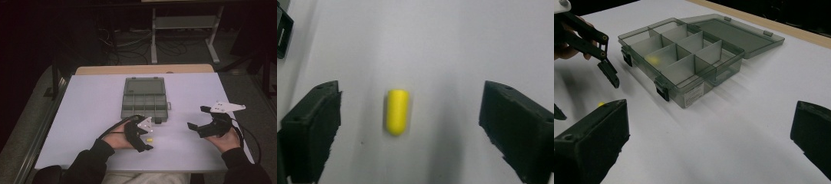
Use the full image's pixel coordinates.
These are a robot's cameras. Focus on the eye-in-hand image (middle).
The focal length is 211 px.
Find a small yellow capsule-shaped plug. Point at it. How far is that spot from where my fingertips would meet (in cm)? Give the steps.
Where the fingertips would meet: pixel (410, 95), depth ~ 11.4 cm
Small yellow capsule-shaped plug: pixel (397, 111), depth ~ 11.6 cm
Forward = object depth - fingertip depth = 11.6 - 11.4 = 0.2 cm
Right of the fingertips ~ -0.7 cm
Down from the fingertips ~ 0.9 cm
Straight-line distance = sqrt(forward**2 + right**2 + down**2) = sqrt(0.2**2 + (-0.7)**2 + 0.9**2) = 1.2 cm
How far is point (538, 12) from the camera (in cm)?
14.4
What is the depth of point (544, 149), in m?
0.064
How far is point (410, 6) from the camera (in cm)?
14.7
